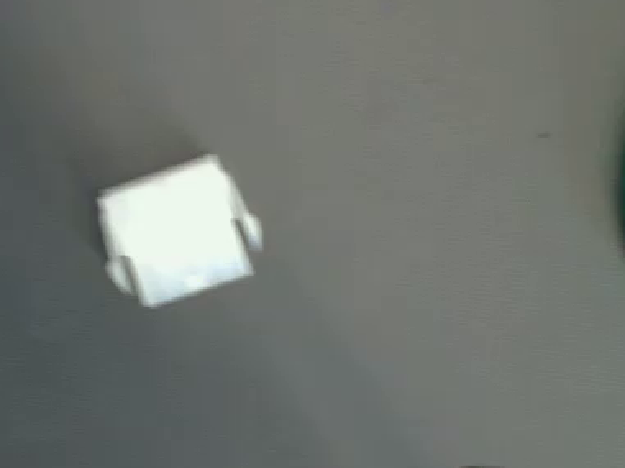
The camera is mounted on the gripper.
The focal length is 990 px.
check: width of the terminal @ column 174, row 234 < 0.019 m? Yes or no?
no
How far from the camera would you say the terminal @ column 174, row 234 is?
198 mm
